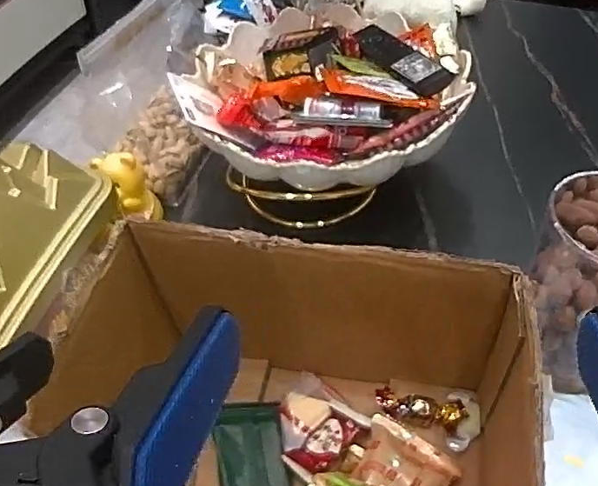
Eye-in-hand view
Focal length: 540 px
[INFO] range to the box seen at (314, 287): 31.1 cm
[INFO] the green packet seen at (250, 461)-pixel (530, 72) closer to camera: the green packet seen at (250, 461)
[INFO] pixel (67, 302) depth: 38.5 cm
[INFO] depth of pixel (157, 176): 54.9 cm
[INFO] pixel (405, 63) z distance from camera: 47.3 cm
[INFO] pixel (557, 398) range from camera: 35.5 cm
